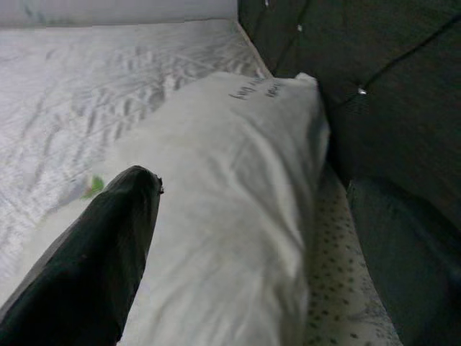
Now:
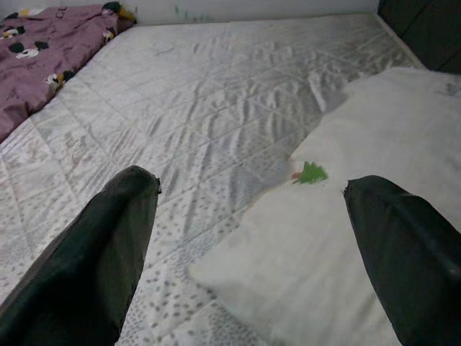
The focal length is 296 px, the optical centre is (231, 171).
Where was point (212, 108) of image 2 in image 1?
[53, 121]
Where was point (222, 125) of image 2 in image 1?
[62, 139]
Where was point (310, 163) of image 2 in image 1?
[95, 178]
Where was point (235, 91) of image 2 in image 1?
[84, 101]
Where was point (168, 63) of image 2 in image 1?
[11, 72]
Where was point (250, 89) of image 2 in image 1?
[101, 98]
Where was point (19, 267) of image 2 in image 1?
out of view
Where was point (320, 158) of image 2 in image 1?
[105, 170]
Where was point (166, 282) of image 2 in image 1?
out of view
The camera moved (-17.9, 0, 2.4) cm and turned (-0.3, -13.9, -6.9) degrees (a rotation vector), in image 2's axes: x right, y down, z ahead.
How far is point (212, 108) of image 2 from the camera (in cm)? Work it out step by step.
In image 1: (53, 121)
Lens distortion: small
Without the rotation = (53, 121) rotated by (0.3, 13.9, 6.9) degrees = (146, 110)
Shift in x = 146 − 212 = -66 px
Pixels from centre = 146 − 231 = -85 px
Depth = (focal length × move right − pixels from centre × move ahead) ÷ shift = (296 × (-17.9) − (-85) × 2.4) ÷ (-66) = (-5298.4 − (-204)) ÷ (-66) = -5094.4 ÷ (-66) = 77.2 cm
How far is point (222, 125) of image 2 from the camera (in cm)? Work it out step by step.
In image 1: (62, 139)
Lens distortion: small
Without the rotation = (62, 139) rotated by (0.3, 13.9, 6.9) degrees = (151, 126)
Shift in x = 151 − 222 = -71 px
Pixels from centre = 151 − 231 = -80 px
Depth = (focal length × move right − pixels from centre × move ahead) ÷ shift = (296 × (-17.9) − (-80) × 2.4) ÷ (-71) = (-5298.4 − (-192)) ÷ (-71) = -5106.4 ÷ (-71) = 71.9 cm
